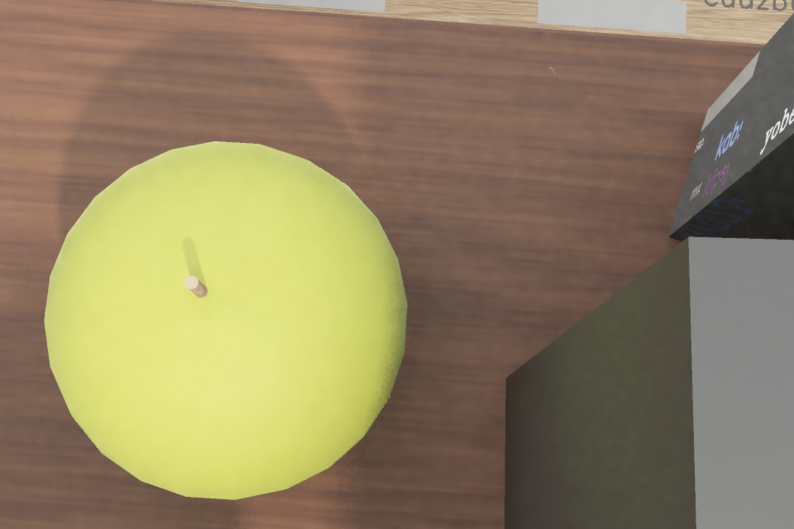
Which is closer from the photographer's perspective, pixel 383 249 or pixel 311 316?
pixel 311 316

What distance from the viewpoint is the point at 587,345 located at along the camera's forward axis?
0.156 meters

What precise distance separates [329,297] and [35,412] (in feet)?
0.356

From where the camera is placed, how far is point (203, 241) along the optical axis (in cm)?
20.1

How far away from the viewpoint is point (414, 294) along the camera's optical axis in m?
0.275

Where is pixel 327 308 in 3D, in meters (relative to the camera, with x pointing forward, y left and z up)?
(0.204, 0.014, -0.009)

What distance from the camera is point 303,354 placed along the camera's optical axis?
0.201m

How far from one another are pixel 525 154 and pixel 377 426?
8.5 cm

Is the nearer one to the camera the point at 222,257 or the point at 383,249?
the point at 222,257

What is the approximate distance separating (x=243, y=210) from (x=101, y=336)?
0.038 meters

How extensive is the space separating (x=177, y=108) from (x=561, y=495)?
164 millimetres

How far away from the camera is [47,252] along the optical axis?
0.276 m

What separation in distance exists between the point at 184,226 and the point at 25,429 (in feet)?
0.326

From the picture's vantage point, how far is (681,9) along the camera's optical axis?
0.988 metres

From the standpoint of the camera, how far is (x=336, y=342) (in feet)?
0.673

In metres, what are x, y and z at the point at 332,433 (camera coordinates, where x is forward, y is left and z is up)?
(0.213, 0.014, -0.035)

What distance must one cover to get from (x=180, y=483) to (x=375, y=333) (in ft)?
0.169

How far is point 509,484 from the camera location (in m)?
0.254

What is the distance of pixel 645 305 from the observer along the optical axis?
0.121 m

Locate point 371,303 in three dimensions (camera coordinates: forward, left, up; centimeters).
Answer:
(21.2, 0.5, -0.8)
